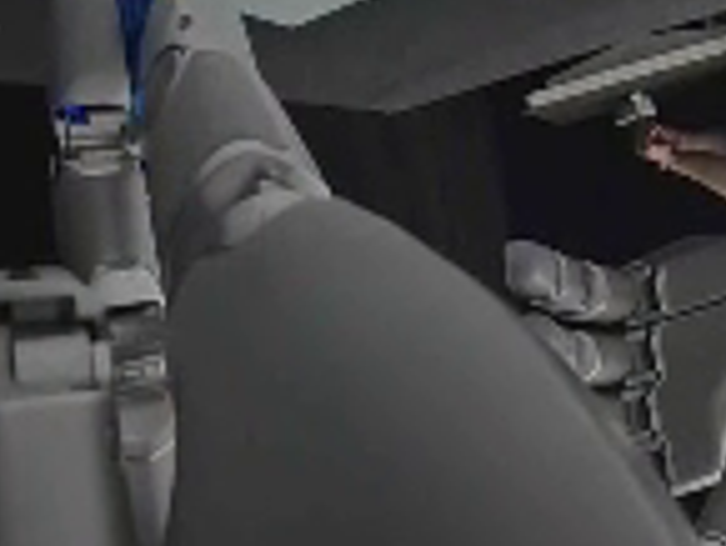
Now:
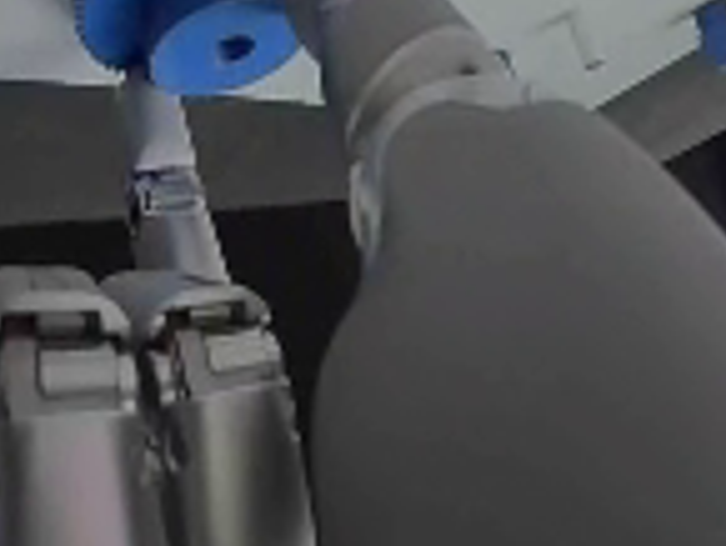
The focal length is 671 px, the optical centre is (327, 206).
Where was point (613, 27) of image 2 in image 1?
out of view
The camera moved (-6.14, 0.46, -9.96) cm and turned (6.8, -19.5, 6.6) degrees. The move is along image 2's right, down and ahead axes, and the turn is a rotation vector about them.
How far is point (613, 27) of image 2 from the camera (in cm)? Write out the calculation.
Same point in image 1: out of view, so can't triangulate
Depth ≈ 25.2 cm
